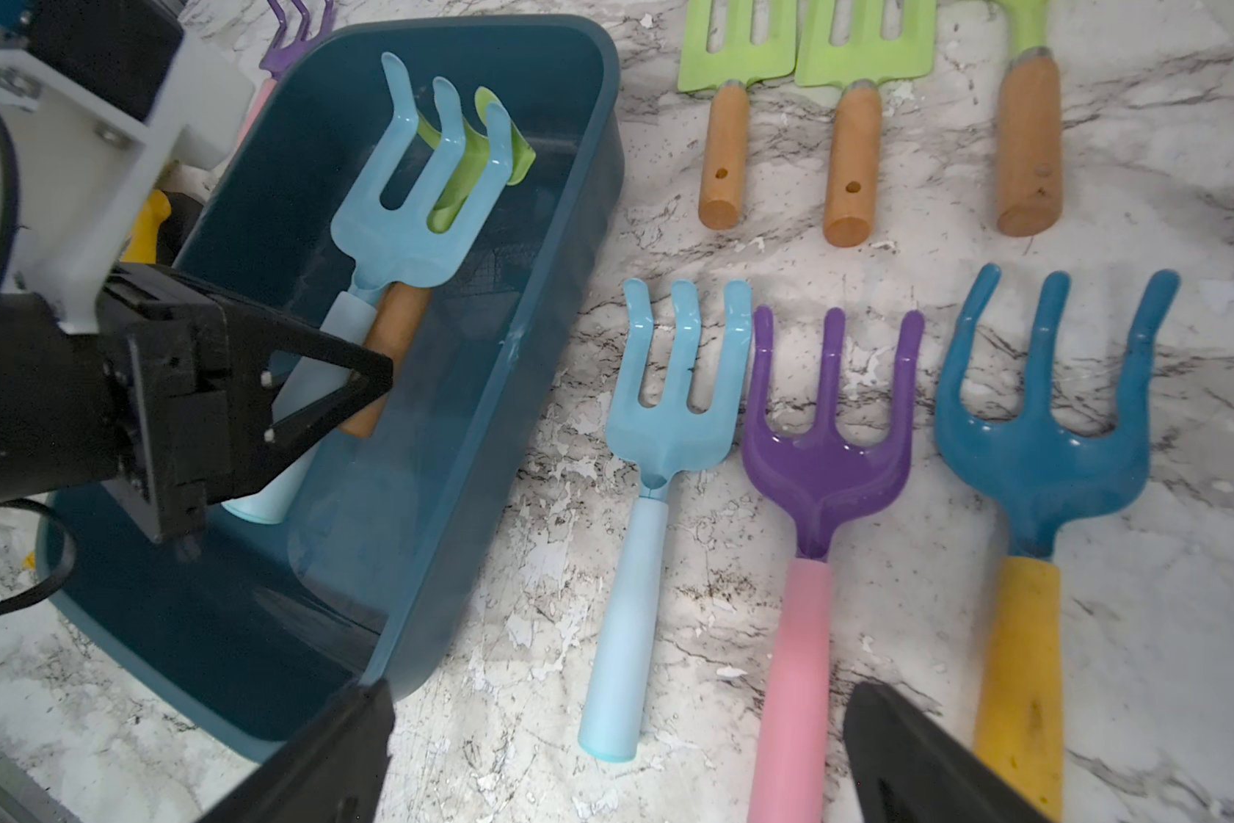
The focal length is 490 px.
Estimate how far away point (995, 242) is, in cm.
23.4
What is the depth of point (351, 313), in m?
0.215
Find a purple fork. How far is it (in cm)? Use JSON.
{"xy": [833, 481], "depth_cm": 21.5}
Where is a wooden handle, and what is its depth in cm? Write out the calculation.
Pixel: (1029, 102)
Opposite edges: (1029, 49), (1029, 235)
Span in the image = 235 - 49 = 186 px
Real span: about 8.8 cm
Distance = focal length * real span / span in the image = 490 * 8.8 / 186 = 23.2 cm
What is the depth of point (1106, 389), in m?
0.205
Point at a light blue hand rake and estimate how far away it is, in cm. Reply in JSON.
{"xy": [672, 438], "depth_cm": 24.4}
